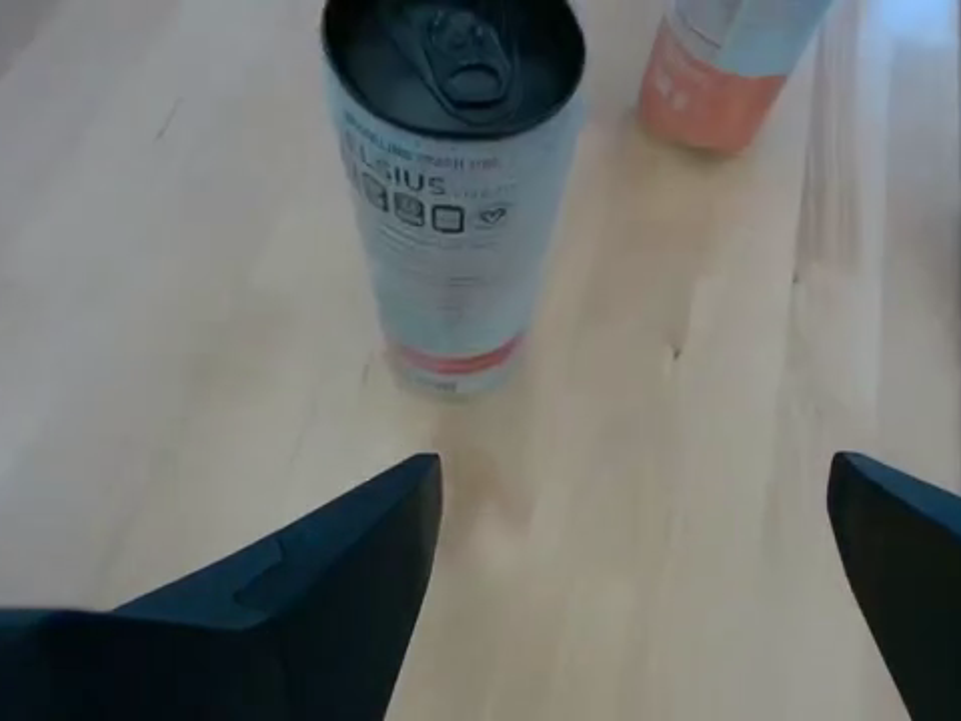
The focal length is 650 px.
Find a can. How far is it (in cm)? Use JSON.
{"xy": [453, 73], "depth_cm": 13.3}
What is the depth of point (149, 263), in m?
0.265
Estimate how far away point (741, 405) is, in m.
0.284
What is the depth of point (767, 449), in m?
0.279
